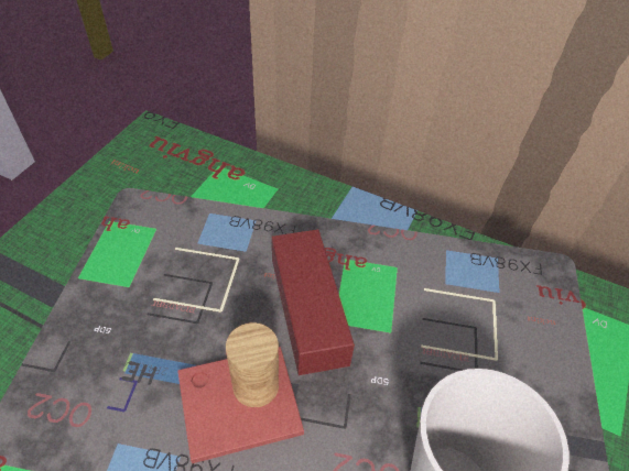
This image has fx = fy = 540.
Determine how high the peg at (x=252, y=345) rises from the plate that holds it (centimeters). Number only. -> 6
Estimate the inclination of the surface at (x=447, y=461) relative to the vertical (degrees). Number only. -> 90
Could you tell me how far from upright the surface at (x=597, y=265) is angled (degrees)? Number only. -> 0
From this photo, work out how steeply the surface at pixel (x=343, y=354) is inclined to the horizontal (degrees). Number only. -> 90
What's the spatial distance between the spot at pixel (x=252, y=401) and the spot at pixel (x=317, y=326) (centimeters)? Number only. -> 7
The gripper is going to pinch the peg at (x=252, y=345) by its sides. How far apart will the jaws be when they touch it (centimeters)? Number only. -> 3
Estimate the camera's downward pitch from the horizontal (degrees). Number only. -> 50
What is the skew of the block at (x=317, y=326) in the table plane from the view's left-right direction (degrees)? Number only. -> 77
